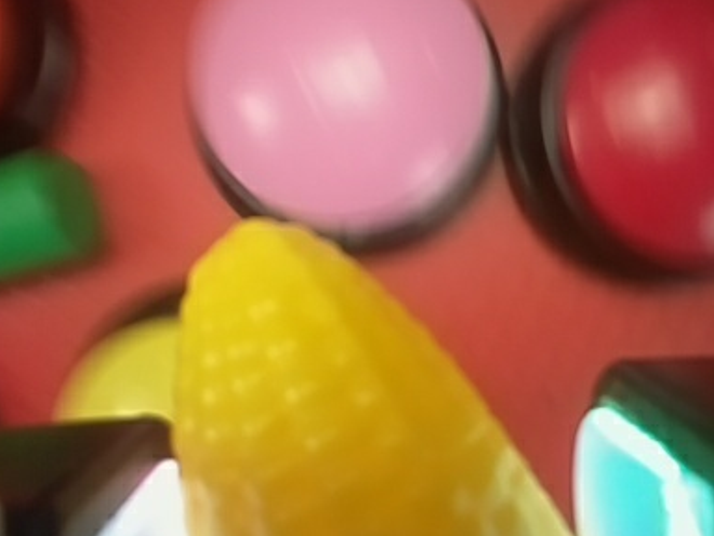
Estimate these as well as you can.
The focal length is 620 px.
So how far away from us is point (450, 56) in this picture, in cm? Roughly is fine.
About 14 centimetres.
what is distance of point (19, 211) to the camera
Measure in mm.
About 168 millimetres.
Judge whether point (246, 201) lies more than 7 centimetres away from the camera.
yes
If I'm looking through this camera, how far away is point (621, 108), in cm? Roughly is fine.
Maybe 14 centimetres.
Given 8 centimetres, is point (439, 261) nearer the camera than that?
no
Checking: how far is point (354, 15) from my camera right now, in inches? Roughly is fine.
Around 6 inches.
